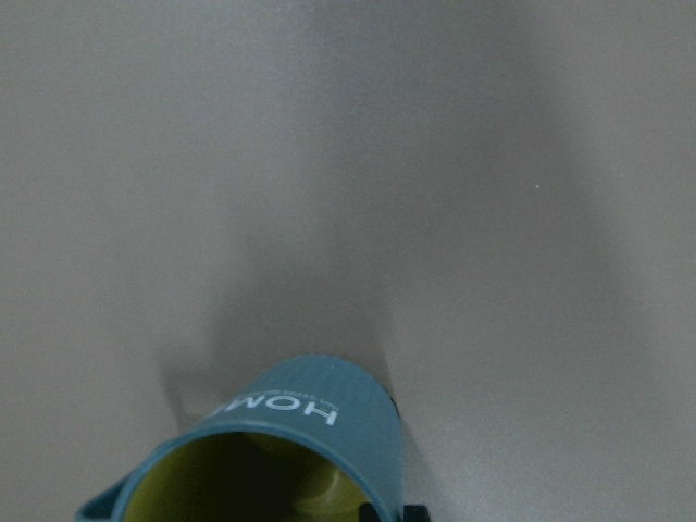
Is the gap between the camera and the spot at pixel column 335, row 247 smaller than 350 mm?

Yes

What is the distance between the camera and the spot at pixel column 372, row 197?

223 mm

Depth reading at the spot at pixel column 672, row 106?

205 mm

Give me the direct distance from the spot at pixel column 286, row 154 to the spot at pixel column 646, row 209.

155 mm

